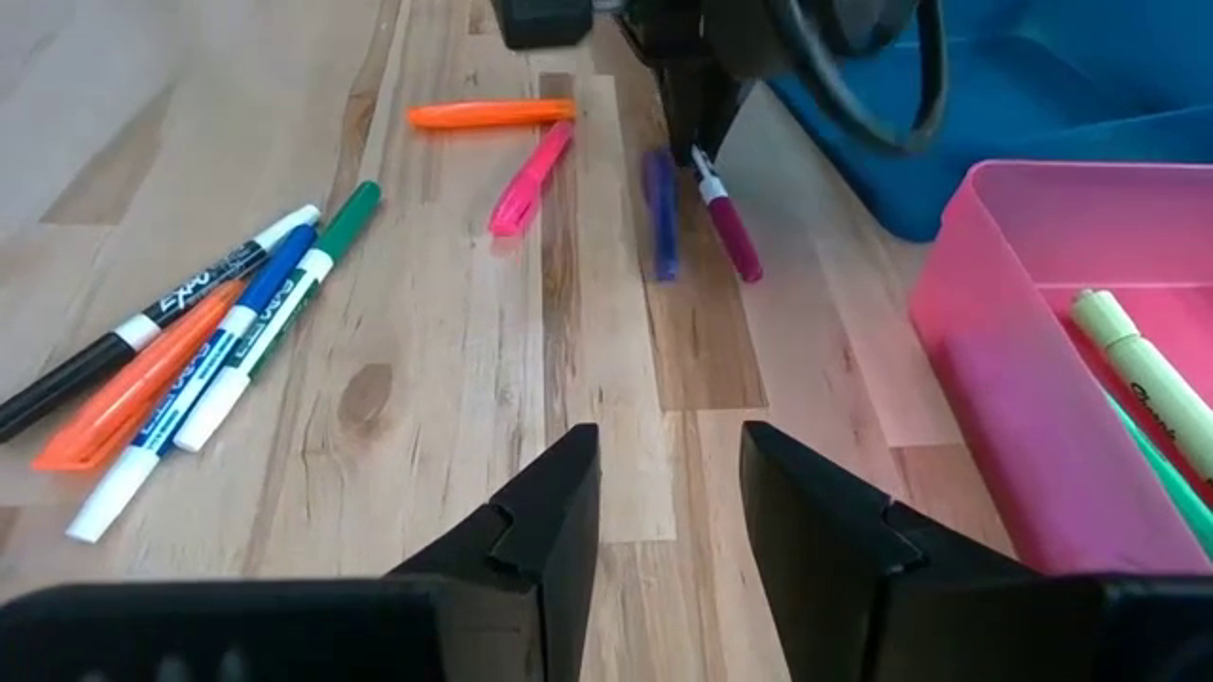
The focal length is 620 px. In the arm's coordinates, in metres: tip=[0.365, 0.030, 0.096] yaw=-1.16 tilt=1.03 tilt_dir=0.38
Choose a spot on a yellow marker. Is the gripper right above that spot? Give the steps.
Yellow marker: at (1181, 413)
Where the gripper would land: (634, 611)
Error right in the image ~ 0.216 m
Error up in the image ~ 0.074 m
Image right, in the arm's axes = (cos(yaw), sin(yaw)) = (cos(-1.16), sin(-1.16)) = (0.399, -0.917)
Image up, in the arm's axes = (-sin(yaw), cos(yaw)) = (0.917, 0.399)
Move = error right * image right + error up * image up = 0.216 * (0.399, -0.917) + 0.074 * (0.917, 0.399) = (0.154, -0.169) m
Target = tip + move = (0.365, 0.030) + (0.154, -0.169) = (0.519, -0.139) m
Length of the move = sqrt(0.154**2 + (-0.169)**2) = 0.229 m
Lined up (within 0.02 m)? 0.229 >= 0.02, so no
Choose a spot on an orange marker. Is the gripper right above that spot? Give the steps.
Orange marker: at (99, 432)
Where the gripper would land: (634, 611)
Error right in the image ~ -0.178 m
Error up in the image ~ 0.046 m
Image right, in the arm's axes = (cos(yaw), sin(yaw)) = (cos(-1.16), sin(-1.16)) = (0.399, -0.917)
Image up, in the arm's axes = (-sin(yaw), cos(yaw)) = (0.917, 0.399)
Move = error right * image right + error up * image up = -0.178 * (0.399, -0.917) + 0.046 * (0.917, 0.399) = (-0.029, 0.182) m
Target = tip + move = (0.365, 0.030) + (-0.029, 0.182) = (0.336, 0.212) m
Length of the move = sqrt((-0.029)**2 + 0.182**2) = 0.184 m
Lined up (within 0.02 m)? 0.184 >= 0.02, so no
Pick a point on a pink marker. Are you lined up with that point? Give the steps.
Pink marker: at (516, 209)
Where the gripper would land: (634, 611)
Error right in the image ~ -0.055 m
Error up in the image ~ 0.169 m
Image right, in the arm's axes = (cos(yaw), sin(yaw)) = (cos(-1.16), sin(-1.16)) = (0.399, -0.917)
Image up, in the arm's axes = (-sin(yaw), cos(yaw)) = (0.917, 0.399)
Move = error right * image right + error up * image up = -0.055 * (0.399, -0.917) + 0.169 * (0.917, 0.399) = (0.133, 0.118) m
Target = tip + move = (0.365, 0.030) + (0.133, 0.118) = (0.498, 0.148) m
Length of the move = sqrt(0.133**2 + 0.118**2) = 0.178 m
Lined up (within 0.02 m)? 0.178 >= 0.02, so no
